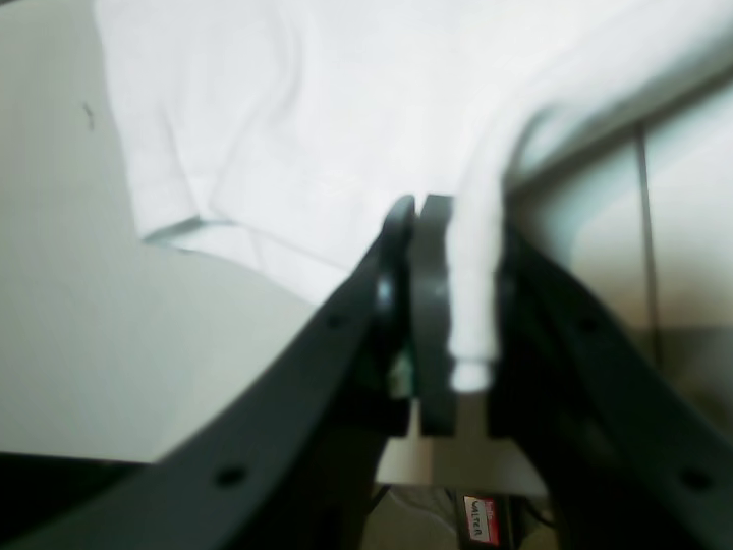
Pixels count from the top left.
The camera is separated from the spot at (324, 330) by 8.4cm.
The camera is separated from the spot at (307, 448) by 6.5cm.
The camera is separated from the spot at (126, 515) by 5.8cm.
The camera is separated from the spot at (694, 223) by 9.4cm.
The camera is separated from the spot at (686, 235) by 9.6cm.
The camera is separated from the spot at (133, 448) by 19.7cm.
